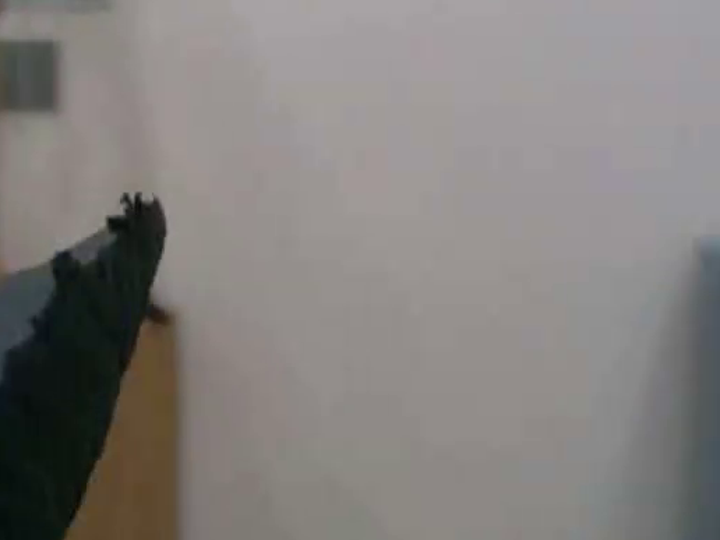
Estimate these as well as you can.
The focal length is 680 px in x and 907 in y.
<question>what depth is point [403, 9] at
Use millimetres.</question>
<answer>Roughly 1058mm</answer>
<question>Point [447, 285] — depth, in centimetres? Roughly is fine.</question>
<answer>Roughly 109cm</answer>
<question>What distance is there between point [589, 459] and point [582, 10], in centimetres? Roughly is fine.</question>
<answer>Roughly 53cm</answer>
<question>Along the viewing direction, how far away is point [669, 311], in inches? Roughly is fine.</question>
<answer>Roughly 41in</answer>
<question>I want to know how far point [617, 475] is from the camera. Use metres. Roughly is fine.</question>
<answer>Roughly 1.07m</answer>
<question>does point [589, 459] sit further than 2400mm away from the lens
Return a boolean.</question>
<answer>False</answer>
